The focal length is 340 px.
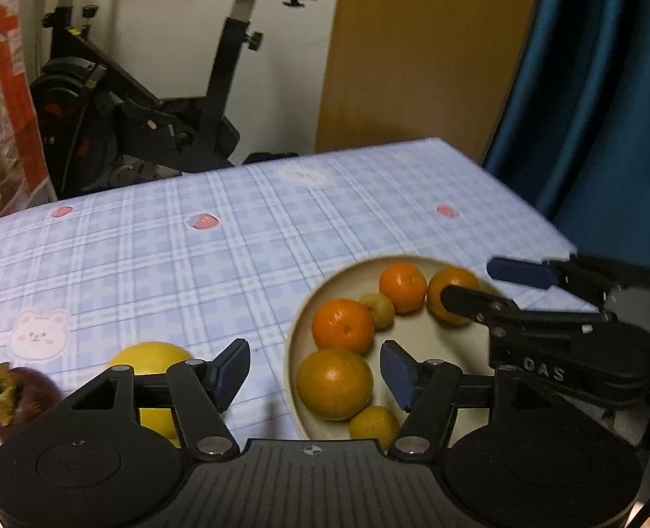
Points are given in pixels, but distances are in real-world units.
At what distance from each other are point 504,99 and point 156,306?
59.4 cm

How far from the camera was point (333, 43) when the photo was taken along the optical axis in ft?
1.42

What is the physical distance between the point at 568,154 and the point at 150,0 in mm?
1277

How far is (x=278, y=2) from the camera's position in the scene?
2.712 ft

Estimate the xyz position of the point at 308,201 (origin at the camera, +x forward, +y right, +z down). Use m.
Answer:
(0.344, -0.017, -0.065)

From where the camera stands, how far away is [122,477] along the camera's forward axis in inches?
1.69

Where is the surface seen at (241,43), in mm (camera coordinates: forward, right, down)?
(684, -204, -548)

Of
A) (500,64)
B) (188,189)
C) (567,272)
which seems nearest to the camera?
(567,272)

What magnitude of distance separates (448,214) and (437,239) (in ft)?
0.19

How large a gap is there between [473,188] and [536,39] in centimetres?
30.4

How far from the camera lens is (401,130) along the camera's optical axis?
0.54m

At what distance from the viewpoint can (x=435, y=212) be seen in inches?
14.28

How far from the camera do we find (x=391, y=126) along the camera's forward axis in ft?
1.74

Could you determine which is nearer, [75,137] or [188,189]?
[188,189]

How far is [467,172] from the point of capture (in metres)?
0.46

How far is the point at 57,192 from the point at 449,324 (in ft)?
4.25

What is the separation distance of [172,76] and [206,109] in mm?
367

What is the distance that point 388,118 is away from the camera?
1.707ft

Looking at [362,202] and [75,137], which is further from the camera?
[75,137]

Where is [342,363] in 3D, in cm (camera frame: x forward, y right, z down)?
(17.1, 0.9, 5.2)

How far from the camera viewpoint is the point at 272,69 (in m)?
1.00

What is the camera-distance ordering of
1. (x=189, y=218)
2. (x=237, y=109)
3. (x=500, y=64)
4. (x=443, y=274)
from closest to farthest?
(x=443, y=274) → (x=189, y=218) → (x=500, y=64) → (x=237, y=109)
